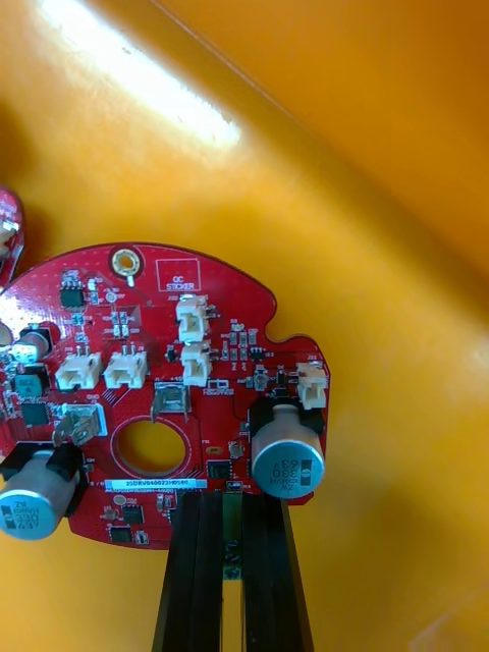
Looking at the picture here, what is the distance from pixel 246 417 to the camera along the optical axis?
10.0 cm

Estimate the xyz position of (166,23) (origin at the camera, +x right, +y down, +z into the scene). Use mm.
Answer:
(-15, -65, 88)

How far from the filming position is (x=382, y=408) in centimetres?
11.5

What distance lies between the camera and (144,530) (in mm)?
111

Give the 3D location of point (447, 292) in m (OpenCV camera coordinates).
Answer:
(0.056, -0.006, 0.105)

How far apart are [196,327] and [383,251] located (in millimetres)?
52

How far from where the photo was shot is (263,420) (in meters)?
0.091

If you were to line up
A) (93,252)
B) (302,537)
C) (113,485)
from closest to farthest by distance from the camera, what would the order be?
(93,252)
(113,485)
(302,537)

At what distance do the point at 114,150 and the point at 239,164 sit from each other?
0.030 meters

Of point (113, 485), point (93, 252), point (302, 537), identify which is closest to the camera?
point (93, 252)

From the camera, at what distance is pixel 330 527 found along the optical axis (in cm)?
12.7

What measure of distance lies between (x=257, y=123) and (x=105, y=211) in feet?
0.138

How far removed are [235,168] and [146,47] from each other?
0.033 meters

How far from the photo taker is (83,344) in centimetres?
9.3

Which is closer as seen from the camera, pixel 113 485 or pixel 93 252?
pixel 93 252

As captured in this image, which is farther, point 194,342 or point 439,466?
point 439,466

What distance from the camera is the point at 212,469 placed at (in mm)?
105

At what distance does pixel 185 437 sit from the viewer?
10.2 centimetres

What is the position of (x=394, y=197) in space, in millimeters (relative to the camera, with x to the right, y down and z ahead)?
(39, -29, 98)

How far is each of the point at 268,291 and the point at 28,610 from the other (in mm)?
143

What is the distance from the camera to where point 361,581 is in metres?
0.134

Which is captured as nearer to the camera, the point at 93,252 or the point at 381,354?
the point at 93,252
